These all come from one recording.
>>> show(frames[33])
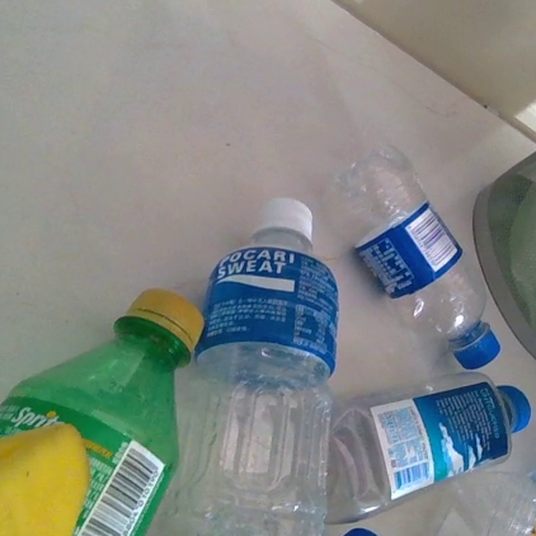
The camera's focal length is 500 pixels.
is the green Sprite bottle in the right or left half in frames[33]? left
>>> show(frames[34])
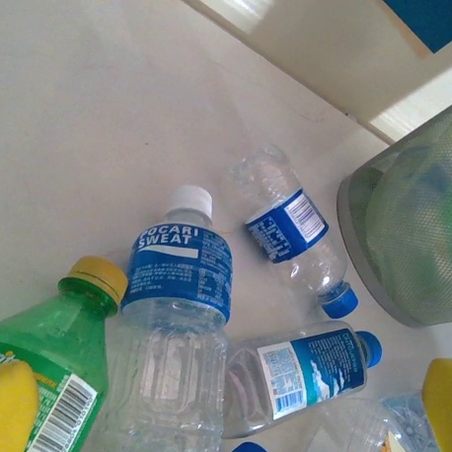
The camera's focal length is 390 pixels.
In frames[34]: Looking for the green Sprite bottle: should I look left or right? left
